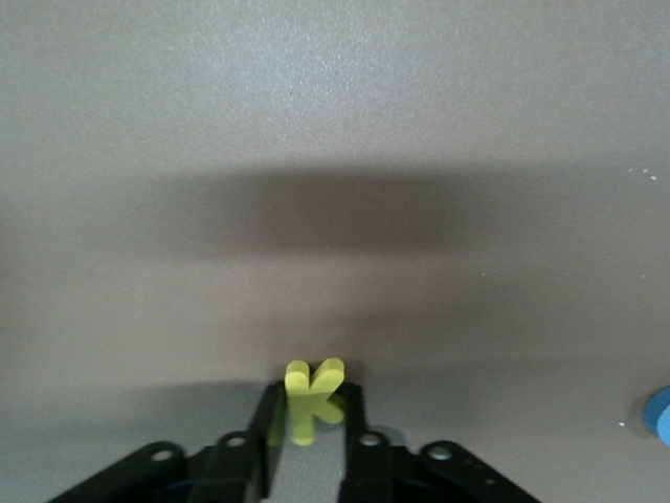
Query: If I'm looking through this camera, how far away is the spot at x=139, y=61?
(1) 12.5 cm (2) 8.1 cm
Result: (1)
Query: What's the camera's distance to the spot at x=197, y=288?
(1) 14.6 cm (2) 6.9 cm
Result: (1)
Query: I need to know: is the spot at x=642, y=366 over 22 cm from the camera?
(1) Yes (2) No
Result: (2)
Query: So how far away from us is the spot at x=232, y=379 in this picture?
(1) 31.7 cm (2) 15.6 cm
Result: (2)
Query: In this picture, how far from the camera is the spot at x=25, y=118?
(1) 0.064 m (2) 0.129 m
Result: (2)
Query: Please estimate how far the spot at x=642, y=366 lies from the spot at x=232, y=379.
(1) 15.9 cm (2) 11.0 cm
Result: (1)
